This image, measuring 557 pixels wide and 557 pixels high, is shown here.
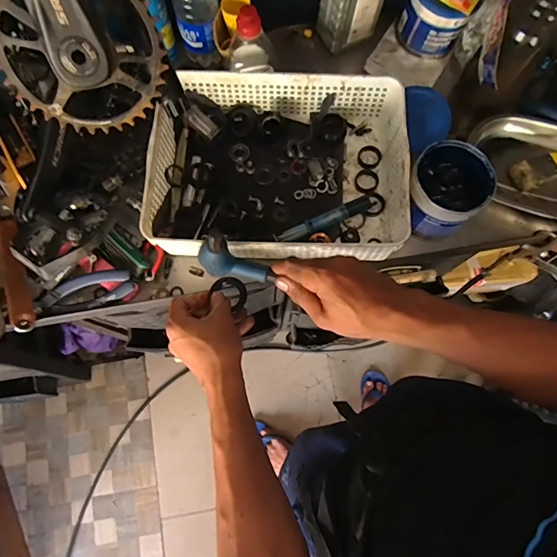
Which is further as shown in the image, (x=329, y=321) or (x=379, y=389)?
(x=379, y=389)

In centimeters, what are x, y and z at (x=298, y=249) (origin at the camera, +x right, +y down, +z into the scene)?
(2.4, -3.5, 50.3)

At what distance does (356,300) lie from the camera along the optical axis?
0.393m

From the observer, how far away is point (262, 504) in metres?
0.376

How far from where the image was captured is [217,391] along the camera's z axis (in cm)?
42.3

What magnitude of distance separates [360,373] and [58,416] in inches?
38.73

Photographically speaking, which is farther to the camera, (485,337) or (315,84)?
(315,84)

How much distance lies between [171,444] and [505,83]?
51.05 inches

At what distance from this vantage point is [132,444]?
4.251 ft

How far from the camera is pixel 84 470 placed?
1277 millimetres

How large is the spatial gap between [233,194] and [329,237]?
151 mm

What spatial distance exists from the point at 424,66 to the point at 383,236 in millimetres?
305

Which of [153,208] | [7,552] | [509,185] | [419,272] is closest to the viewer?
[153,208]

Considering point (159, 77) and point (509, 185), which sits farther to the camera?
point (509, 185)

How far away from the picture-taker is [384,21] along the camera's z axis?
0.661m

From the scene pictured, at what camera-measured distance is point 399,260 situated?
0.576 metres

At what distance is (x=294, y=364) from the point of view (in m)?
1.350

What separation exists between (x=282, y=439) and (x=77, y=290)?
93.6cm

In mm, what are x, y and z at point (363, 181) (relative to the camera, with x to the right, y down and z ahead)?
(124, -142, 601)

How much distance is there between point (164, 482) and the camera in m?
1.289

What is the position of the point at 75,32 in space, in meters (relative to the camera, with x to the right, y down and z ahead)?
(-0.157, -0.190, 0.317)

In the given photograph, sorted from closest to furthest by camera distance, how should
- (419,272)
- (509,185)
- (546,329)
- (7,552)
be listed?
(546,329) < (509,185) < (419,272) < (7,552)

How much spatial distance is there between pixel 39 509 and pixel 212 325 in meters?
1.207
